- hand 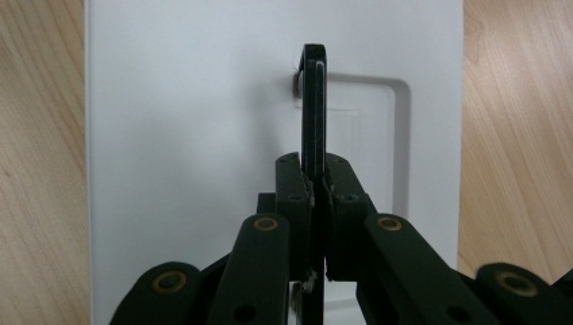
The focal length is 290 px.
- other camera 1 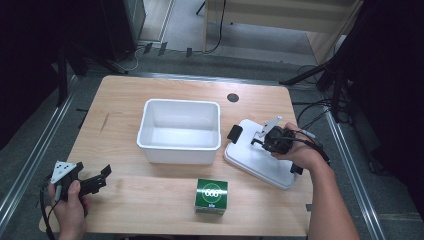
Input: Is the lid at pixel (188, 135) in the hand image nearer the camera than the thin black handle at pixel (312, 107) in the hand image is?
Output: No
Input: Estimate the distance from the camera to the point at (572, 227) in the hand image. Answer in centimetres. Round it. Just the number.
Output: 22
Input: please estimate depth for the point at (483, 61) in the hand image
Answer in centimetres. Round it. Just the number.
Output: 20
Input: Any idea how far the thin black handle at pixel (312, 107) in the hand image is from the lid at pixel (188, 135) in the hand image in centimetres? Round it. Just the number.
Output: 8
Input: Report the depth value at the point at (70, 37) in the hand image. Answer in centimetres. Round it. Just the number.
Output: 14
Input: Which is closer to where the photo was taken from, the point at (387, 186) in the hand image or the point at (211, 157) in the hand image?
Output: point at (211, 157) in the hand image
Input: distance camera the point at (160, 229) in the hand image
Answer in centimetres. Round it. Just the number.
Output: 15
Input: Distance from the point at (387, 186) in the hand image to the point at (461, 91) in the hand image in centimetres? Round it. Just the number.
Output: 8
